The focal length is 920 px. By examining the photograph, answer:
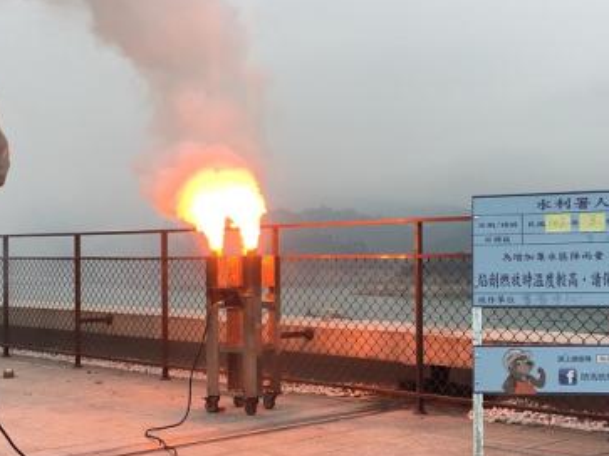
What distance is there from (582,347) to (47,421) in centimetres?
385

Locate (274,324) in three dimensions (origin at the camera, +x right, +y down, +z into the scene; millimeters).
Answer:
(-236, 760, 7169)

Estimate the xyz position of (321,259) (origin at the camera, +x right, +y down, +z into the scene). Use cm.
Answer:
(15, 27, 799)

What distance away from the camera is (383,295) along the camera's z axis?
7927 mm

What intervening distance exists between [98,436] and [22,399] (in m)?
1.95

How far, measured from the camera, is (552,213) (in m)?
5.26

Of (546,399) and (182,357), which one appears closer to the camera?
(546,399)

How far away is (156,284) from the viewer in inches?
365

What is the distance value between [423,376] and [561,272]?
2176 mm

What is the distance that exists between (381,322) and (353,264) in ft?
2.15

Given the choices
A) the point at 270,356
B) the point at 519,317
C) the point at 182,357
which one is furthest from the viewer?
the point at 182,357

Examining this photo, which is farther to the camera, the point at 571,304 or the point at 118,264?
the point at 118,264

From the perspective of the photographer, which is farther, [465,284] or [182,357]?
[182,357]

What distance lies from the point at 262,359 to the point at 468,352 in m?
1.61

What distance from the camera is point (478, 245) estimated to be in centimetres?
537

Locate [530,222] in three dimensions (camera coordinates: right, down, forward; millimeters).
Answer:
(1313, -32, 5293)

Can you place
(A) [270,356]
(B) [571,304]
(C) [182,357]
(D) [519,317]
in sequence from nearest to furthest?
(B) [571,304] < (D) [519,317] < (A) [270,356] < (C) [182,357]

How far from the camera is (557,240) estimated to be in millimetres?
5235

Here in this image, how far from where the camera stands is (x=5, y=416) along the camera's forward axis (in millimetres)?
6865

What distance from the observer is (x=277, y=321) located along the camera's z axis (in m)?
7.19

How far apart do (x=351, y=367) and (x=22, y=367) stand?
13.1 ft

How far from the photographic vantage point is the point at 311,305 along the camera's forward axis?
8631 millimetres

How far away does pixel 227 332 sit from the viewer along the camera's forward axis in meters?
7.07
